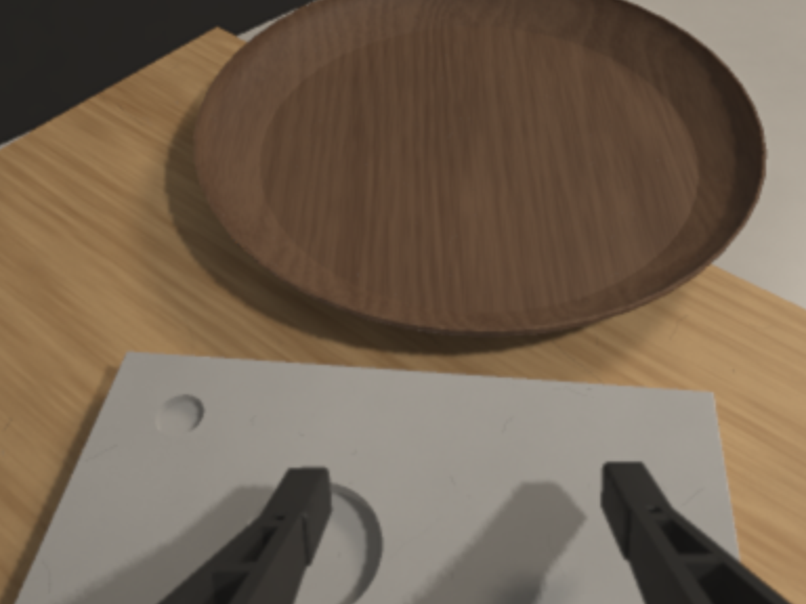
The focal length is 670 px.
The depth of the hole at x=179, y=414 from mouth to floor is 0.003 meters.
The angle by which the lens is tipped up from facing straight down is 40°.
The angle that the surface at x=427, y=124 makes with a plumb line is 90°.
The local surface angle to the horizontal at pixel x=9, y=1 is 90°.
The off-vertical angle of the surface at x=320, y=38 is 58°.
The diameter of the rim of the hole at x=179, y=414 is 0.012 meters.
